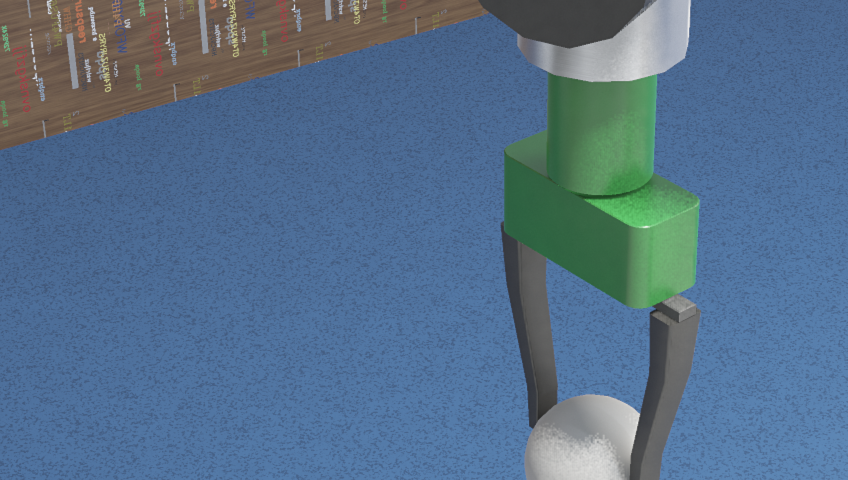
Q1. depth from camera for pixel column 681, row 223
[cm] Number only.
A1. 97.3

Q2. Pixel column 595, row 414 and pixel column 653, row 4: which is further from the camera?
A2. pixel column 595, row 414

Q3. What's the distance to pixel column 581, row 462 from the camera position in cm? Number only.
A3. 105.2

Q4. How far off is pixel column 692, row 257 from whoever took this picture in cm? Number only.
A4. 98.8

